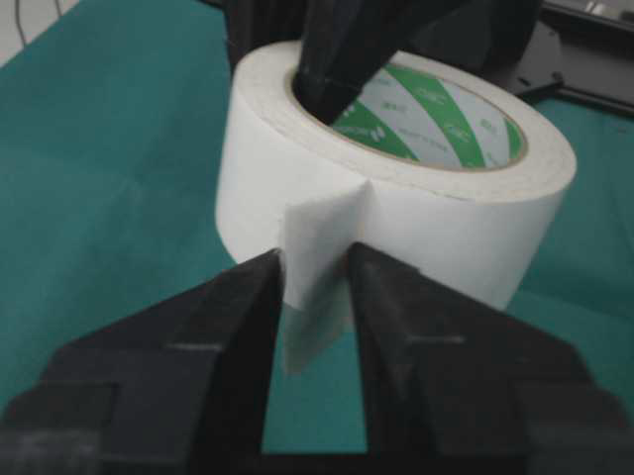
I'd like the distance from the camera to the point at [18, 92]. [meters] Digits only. 0.462
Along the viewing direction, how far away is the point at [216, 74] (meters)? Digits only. 0.521
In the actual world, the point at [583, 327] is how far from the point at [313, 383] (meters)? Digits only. 0.183
